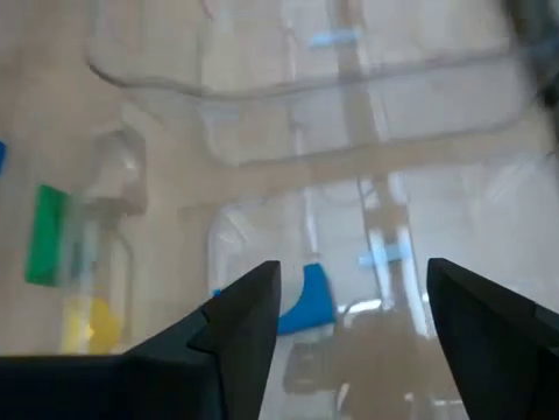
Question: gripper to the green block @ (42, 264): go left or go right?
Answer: left

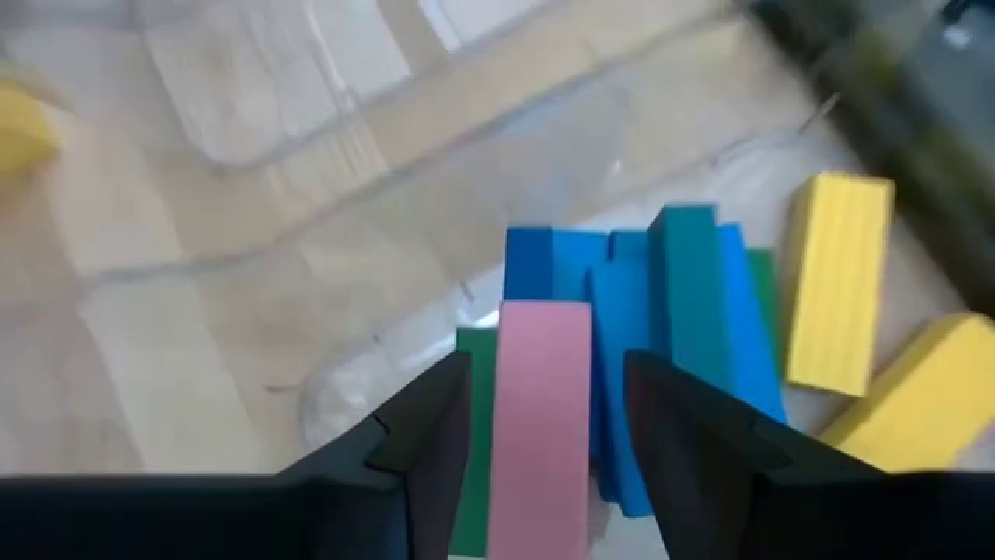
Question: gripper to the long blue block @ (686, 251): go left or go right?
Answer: right

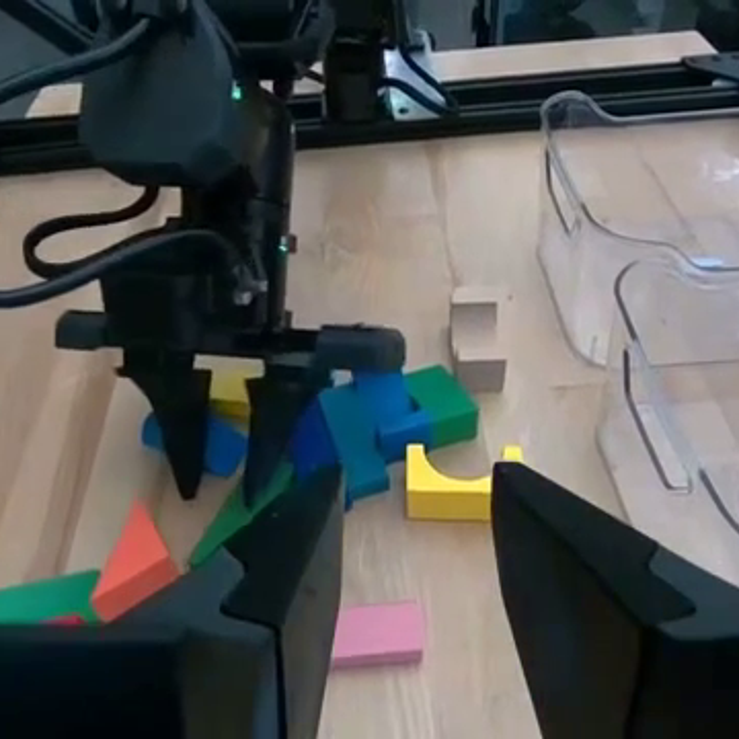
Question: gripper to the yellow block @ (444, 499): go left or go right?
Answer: right

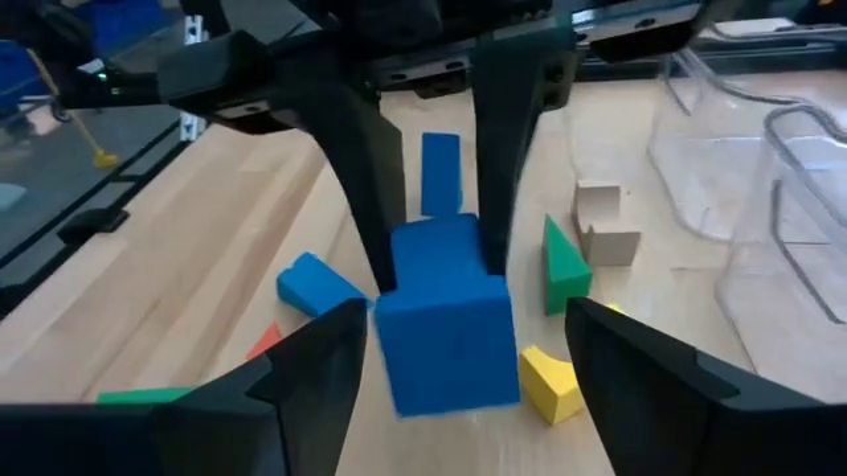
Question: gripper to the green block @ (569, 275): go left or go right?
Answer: right

